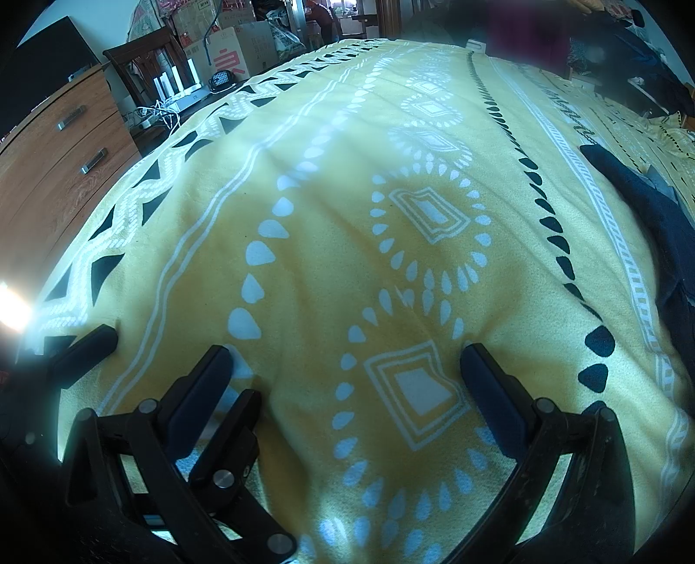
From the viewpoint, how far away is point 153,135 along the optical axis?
1225 millimetres

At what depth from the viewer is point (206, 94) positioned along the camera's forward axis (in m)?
1.524

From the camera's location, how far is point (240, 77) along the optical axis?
1689 mm

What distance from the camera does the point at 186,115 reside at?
4.352 ft

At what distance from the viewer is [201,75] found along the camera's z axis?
58.11 inches

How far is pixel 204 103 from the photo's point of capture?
4.756 feet
